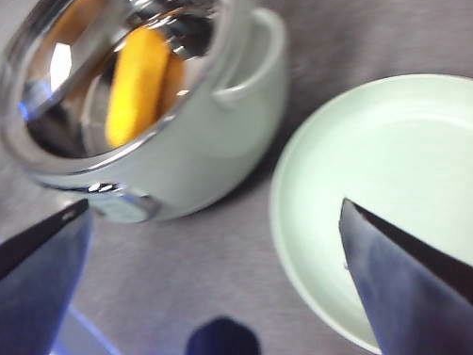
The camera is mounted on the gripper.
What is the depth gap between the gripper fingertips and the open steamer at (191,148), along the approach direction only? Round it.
0.16 meters
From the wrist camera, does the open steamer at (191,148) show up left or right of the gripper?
left
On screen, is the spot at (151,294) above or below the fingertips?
below
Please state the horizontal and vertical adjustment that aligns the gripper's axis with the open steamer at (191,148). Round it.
left: 0.02 meters; down: 0.05 meters
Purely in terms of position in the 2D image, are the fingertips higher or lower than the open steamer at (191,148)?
lower
